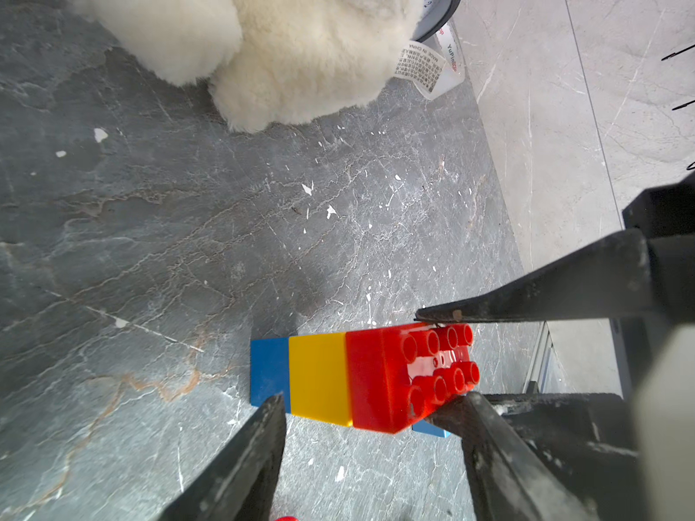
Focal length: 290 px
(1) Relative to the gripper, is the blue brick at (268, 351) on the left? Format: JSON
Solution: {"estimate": true}
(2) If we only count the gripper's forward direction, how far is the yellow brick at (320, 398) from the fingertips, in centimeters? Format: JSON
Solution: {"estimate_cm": 1.8}
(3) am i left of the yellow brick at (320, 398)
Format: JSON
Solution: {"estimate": false}
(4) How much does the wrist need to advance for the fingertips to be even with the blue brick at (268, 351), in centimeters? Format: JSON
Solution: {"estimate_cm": 5.0}
